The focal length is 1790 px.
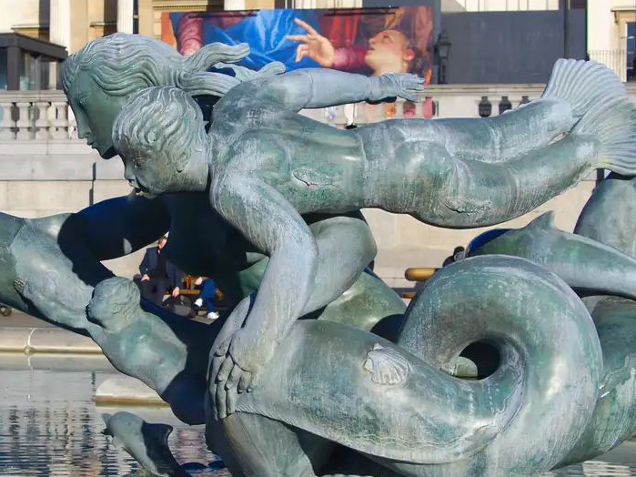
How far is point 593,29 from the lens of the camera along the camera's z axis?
60.4 meters

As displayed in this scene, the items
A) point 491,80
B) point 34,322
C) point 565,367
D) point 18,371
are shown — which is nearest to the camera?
point 565,367

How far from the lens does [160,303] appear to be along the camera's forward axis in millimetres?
24085

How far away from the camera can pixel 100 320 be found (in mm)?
6757

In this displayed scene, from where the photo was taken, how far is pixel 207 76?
6.77 metres

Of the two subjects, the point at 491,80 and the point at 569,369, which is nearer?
the point at 569,369

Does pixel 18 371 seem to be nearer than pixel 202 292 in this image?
Yes

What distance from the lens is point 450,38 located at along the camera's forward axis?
50478mm

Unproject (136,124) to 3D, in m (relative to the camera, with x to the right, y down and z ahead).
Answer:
(-0.62, -0.39, 6.07)

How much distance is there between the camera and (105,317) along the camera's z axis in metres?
6.74

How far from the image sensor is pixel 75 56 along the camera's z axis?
267 inches

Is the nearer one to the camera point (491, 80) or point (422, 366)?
point (422, 366)

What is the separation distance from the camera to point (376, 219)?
28.8m

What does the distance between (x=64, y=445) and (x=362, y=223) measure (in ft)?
17.4

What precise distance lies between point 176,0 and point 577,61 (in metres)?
59.6

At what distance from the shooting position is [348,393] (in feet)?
19.7

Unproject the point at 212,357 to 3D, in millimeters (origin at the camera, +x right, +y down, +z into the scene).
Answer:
(-361, 406, 6115)

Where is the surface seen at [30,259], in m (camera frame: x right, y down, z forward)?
(-1.12, 0.08, 6.95)

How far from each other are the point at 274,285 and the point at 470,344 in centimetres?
85

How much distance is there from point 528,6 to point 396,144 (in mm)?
57486

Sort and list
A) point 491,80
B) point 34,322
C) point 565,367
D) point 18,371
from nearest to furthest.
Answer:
point 565,367 → point 18,371 → point 34,322 → point 491,80

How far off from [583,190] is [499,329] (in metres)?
22.0

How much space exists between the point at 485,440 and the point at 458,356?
1.34 feet
